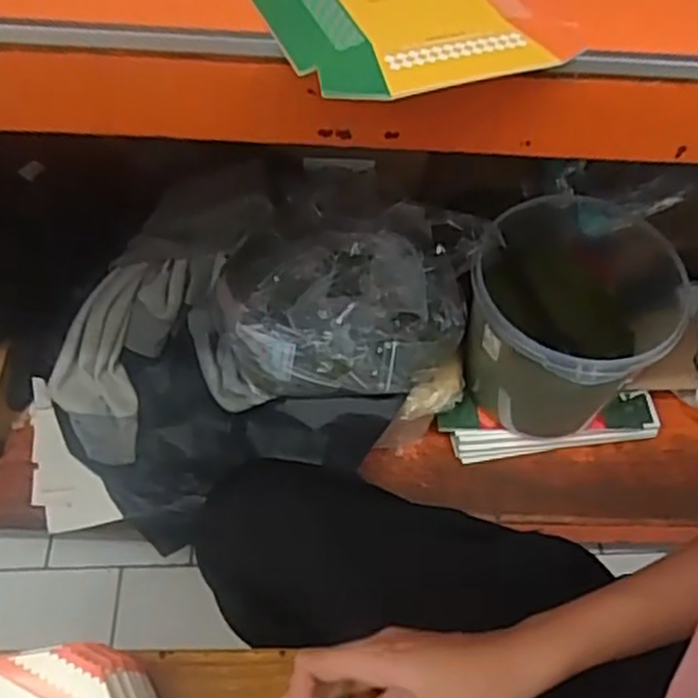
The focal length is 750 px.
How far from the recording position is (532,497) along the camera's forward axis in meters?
0.988

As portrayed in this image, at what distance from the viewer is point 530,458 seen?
102.0cm

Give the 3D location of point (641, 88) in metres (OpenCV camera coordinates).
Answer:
(0.176, -0.155, 0.450)

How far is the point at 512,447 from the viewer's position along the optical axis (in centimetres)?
102.3

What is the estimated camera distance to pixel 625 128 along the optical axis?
18.61 inches

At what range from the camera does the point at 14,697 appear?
1.466 feet

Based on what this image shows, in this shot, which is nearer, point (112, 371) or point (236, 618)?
point (236, 618)

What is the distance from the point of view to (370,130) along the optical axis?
0.476 meters

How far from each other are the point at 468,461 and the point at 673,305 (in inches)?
14.14

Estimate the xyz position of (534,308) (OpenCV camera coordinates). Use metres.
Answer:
(0.242, -0.050, 0.965)

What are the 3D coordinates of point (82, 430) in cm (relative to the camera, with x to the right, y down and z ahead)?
(-34.8, 11.0, 98.4)

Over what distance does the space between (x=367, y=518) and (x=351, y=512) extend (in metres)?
0.015

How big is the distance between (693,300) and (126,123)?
2.776 feet

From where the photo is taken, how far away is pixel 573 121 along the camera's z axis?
0.468 meters

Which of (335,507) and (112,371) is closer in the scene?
(335,507)

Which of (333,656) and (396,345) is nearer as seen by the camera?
(333,656)

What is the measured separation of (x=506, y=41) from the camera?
0.434m

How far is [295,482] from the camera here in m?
0.636

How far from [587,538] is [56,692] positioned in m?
0.747

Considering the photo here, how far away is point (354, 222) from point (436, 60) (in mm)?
435

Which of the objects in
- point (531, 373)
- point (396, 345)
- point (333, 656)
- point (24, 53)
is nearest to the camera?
point (333, 656)

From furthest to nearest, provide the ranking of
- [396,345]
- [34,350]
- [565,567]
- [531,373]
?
[34,350] → [531,373] → [396,345] → [565,567]

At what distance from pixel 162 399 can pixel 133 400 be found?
38mm
